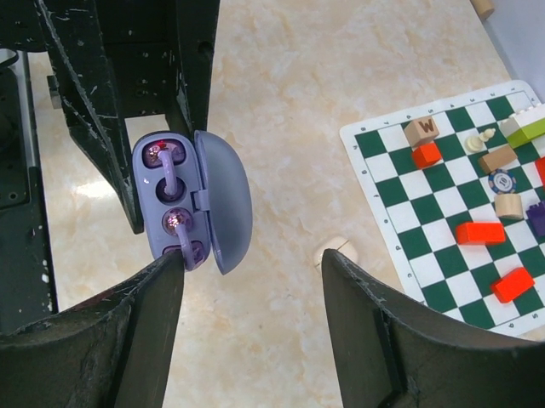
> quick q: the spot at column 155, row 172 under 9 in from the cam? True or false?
True
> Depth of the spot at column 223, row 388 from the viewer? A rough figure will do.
That's 16 in.
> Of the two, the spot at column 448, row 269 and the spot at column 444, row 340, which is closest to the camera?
The spot at column 444, row 340 is closer.
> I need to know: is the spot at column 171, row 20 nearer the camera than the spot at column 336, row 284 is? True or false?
False
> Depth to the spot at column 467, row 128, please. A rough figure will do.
Maybe 22 in.
